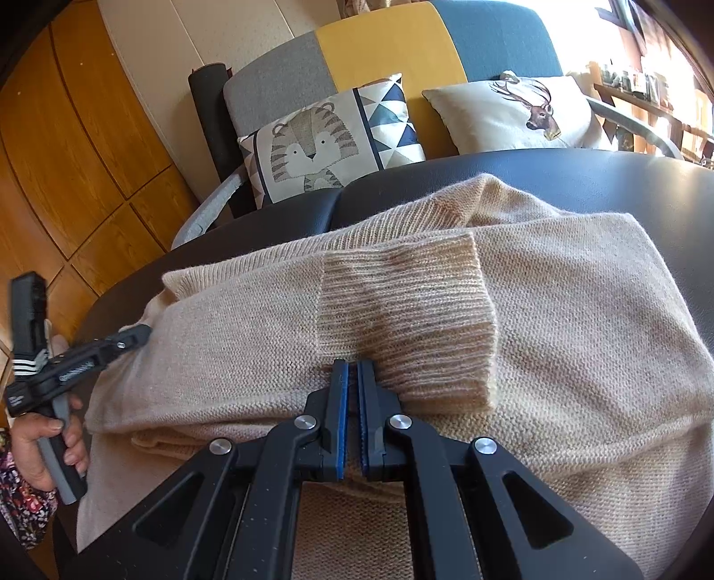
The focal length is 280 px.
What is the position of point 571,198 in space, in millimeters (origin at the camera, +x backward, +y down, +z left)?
(-172, -87, -194)

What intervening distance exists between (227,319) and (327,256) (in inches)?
2.86

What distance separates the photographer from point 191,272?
0.739ft

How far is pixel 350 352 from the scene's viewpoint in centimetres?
12.0

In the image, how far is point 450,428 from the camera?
0.08 m

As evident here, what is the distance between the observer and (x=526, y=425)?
0.244 feet

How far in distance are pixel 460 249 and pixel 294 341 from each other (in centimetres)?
9.3

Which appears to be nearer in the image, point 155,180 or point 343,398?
point 343,398

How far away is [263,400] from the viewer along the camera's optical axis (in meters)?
0.11

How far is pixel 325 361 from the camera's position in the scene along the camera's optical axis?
122mm

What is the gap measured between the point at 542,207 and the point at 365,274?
0.440 ft

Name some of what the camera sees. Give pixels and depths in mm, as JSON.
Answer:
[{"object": "ribbed cuff", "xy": [401, 312], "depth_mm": 116}, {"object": "beige sweater", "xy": [557, 321], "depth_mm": 95}]

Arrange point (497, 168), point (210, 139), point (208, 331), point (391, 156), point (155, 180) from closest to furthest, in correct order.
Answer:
1. point (208, 331)
2. point (497, 168)
3. point (391, 156)
4. point (210, 139)
5. point (155, 180)

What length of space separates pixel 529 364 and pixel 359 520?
3.61 inches

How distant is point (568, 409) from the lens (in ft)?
0.24

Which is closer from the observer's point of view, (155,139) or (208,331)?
(208,331)

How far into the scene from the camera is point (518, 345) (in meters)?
0.10

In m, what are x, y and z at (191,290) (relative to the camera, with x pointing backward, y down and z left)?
(-0.217, -0.006, 0.144)
